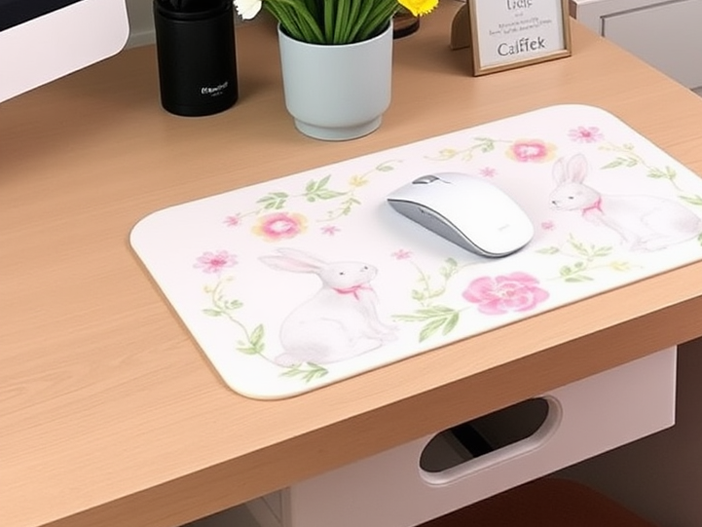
Operator: How much jaw opening does the black pen holder at column 196, row 56 require? (Unit: metres) Just the number.
Robot: 0.07
Operator: check: width of the white computer mouse at column 465, row 211 < 0.04 m?
Robot: nope
Operator: Give me the range from the camera to the black pen holder at column 196, row 56. (Unit: metres) Just the number.
Robot: 1.90
Operator: Guess how far the white computer mouse at column 465, row 211 is from the lens. (Unit: metres) Just the number.
Robot: 1.70
Operator: Depth reading at the white storage box under desk at column 468, row 461? (Unit: metres) Just the number.
Robot: 1.67
Operator: Roughly how long would you say the black pen holder at column 196, row 56 is? (Unit: metres) Just the number.
Robot: 0.09
